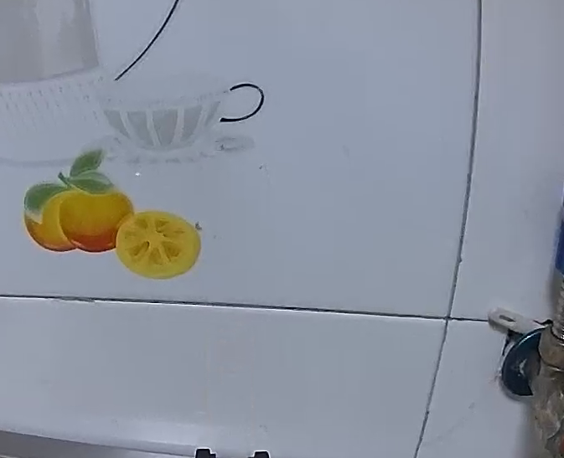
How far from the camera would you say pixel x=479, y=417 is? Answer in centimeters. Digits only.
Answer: 28.4
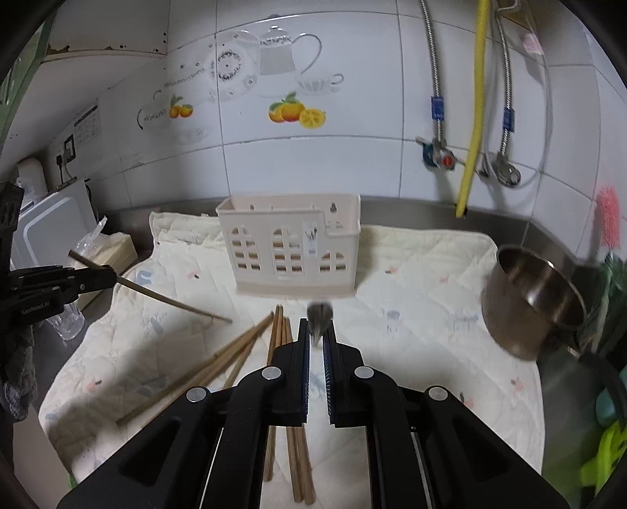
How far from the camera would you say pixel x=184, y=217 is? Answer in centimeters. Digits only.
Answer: 44.9
